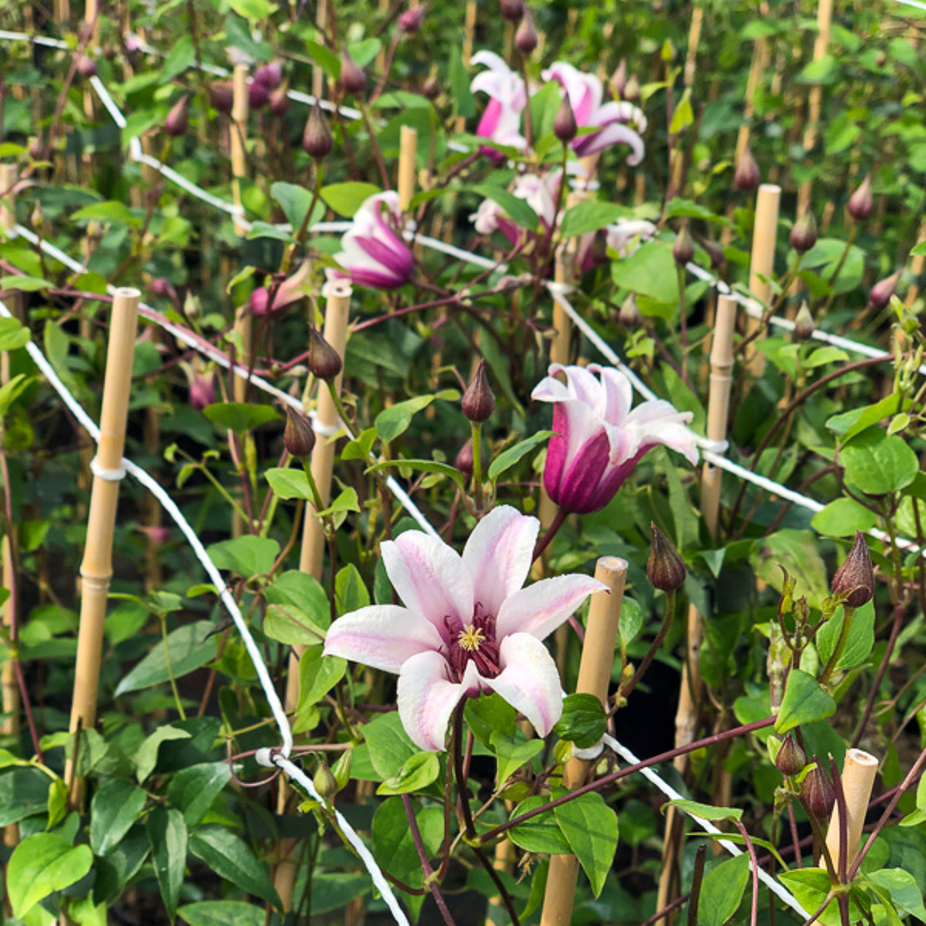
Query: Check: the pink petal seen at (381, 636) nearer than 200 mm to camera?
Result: No
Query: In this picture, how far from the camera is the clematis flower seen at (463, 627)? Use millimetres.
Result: 439 mm
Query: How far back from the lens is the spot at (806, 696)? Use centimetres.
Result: 41.1 cm
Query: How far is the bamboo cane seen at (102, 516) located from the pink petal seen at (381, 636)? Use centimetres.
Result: 16.1 cm
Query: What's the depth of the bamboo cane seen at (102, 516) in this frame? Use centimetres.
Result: 55.7 cm
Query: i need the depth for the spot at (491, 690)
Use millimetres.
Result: 430 mm
